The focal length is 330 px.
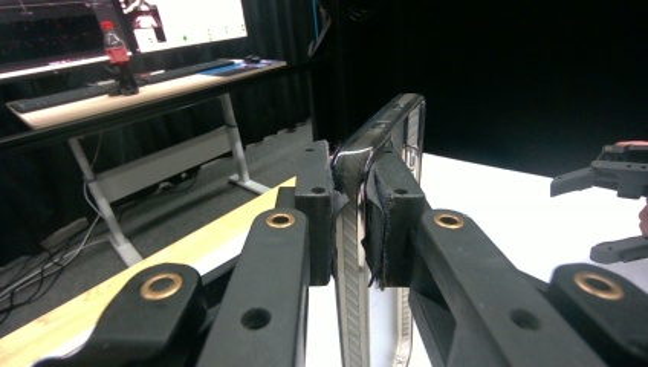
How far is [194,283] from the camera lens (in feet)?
0.20

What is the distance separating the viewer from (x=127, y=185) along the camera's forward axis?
63.89 inches

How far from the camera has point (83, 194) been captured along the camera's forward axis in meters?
1.78

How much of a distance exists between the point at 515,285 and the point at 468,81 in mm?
1233

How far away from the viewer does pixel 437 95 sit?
125.7cm

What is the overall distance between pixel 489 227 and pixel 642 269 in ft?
0.52

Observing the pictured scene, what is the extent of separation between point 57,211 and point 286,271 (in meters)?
2.17

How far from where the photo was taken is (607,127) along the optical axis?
34.78 inches

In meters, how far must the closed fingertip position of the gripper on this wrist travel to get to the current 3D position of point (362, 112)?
1.57

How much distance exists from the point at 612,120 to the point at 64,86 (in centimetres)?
199.0

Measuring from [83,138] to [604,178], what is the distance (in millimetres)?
1953

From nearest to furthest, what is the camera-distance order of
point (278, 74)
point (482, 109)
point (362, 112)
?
point (482, 109) → point (278, 74) → point (362, 112)

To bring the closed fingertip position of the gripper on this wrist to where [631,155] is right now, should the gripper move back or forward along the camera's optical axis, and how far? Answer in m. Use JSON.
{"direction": "forward", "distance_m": 0.213}

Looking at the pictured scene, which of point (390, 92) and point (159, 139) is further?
point (159, 139)

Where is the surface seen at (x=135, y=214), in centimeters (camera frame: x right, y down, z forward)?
(-107.7, 17.6, 188.7)

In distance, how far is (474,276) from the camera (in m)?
0.06

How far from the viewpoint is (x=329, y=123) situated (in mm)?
1679

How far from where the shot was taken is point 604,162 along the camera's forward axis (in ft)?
1.10

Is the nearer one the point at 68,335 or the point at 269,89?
the point at 68,335

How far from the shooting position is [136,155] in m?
1.85

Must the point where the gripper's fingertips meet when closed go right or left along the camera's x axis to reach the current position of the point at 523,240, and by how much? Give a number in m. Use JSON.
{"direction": "right", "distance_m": 0.250}

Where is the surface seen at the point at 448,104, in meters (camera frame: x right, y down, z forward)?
(0.466, -0.296, 1.237)

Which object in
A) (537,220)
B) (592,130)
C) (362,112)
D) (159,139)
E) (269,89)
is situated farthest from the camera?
(269,89)

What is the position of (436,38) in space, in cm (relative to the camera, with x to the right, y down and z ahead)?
(39.7, -51.2, 116.6)

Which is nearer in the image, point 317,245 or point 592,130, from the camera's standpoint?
point 317,245

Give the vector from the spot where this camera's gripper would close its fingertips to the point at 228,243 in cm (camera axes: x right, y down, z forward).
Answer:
(-15.0, 8.6, 37.6)

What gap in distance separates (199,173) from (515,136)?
1906mm
